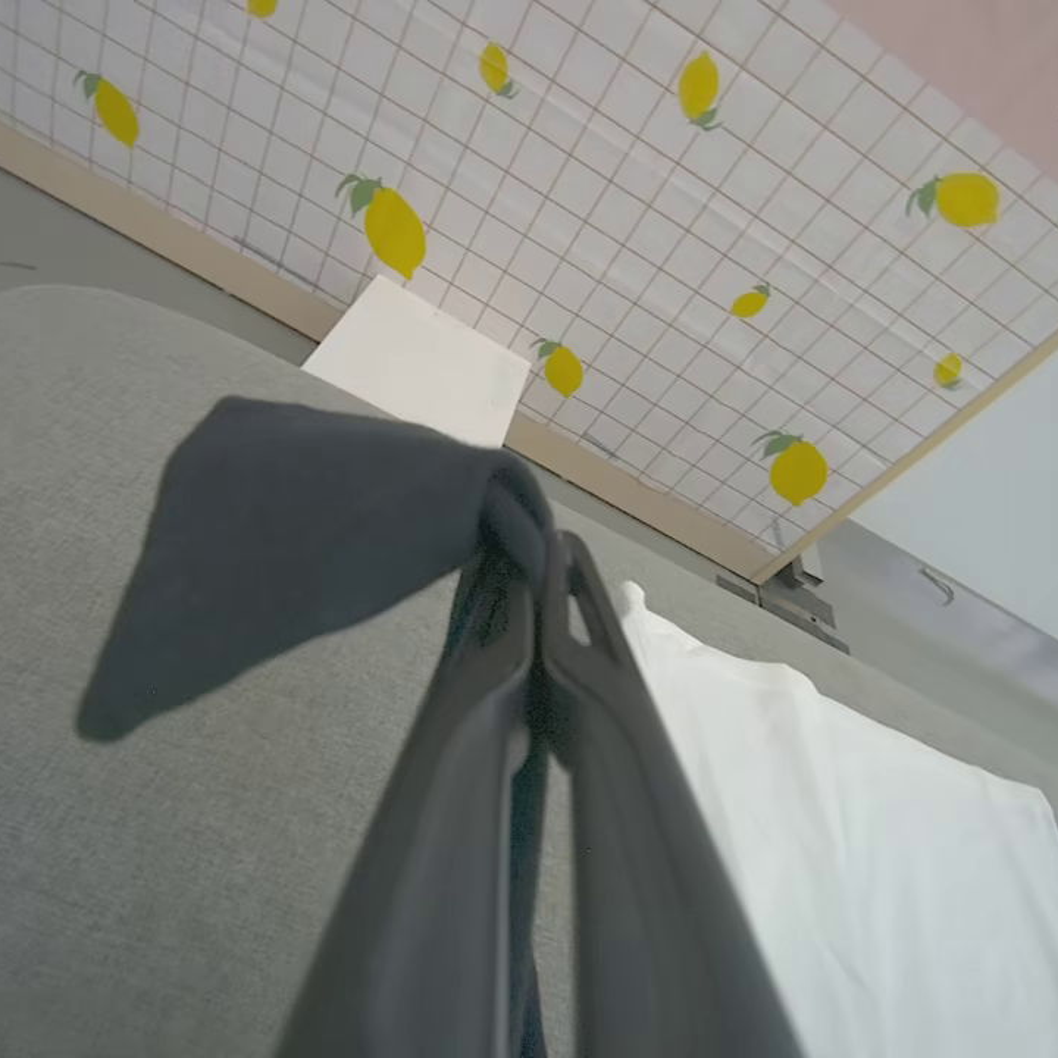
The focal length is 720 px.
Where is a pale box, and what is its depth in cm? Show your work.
Position in the image: (420, 360)
Endpoints: (340, 319), (516, 408)
Apparent size = √((516 − 340)² + (408 − 319)²) = 197 px
Real size ≈ 22.2 cm
Depth = focal length × real size ÷ apparent size = 720 × 22.2 ÷ 197 = 81.1 cm
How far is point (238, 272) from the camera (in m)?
0.91
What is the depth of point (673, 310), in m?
0.83
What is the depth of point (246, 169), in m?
0.82
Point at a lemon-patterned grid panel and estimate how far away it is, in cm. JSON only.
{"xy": [598, 190], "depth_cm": 75.6}
